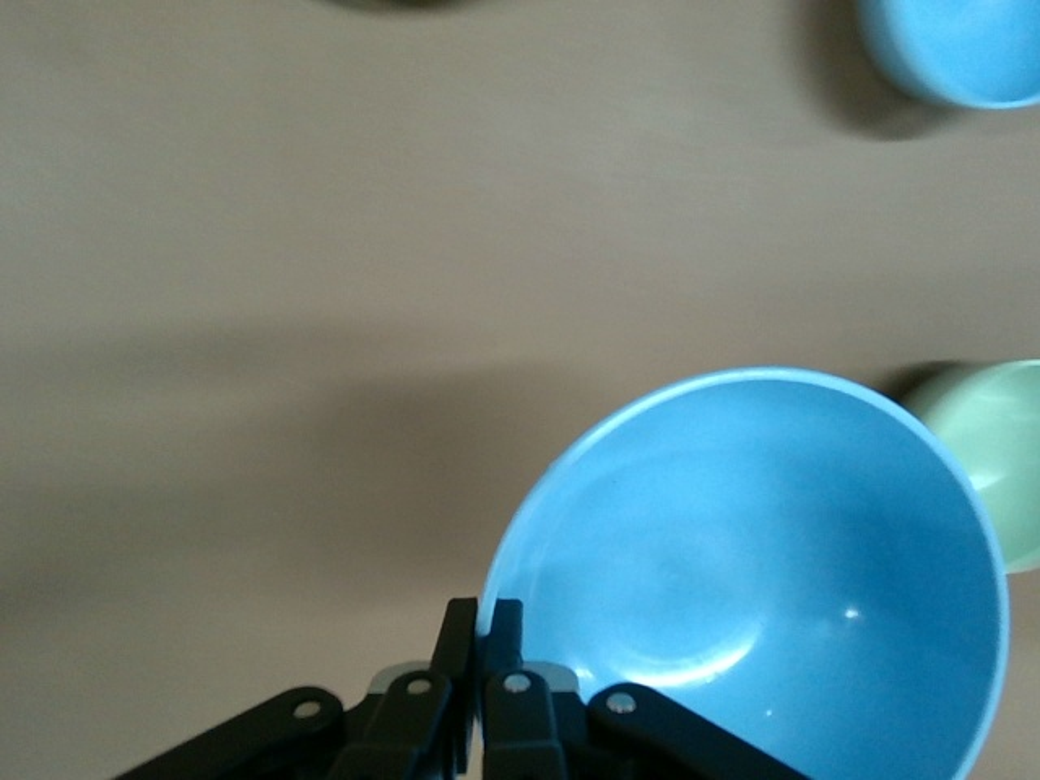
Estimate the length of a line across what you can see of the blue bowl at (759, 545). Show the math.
Actual size ≈ 11.3 cm
Edge pixels: (541, 478), (1007, 642)
Size in the image = √((1007 − 541)² + (642 − 478)²) = 494 px
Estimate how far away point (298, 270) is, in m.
0.341
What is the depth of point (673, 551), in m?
0.176
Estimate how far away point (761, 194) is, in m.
0.363
